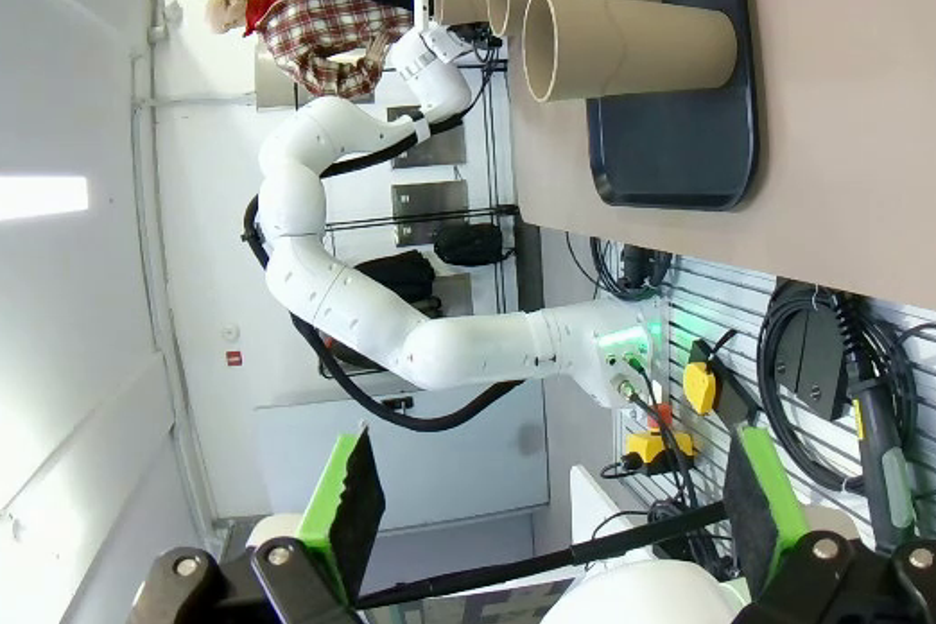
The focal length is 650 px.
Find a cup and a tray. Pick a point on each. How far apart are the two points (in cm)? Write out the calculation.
Cup: at (590, 45), depth ≈ 44.1 cm
Tray: at (673, 151), depth ≈ 61.5 cm
Offset in the image plane ≈ 10.5 cm
Depth offset = 61.5 - 44.1 = 17.4 cm
Distance = √(offset in the image plane² + depth offset²) = √(10.5² + 17.4²) = 20.3 cm
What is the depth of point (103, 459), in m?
2.60
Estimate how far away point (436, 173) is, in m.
4.45
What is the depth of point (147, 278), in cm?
370.2
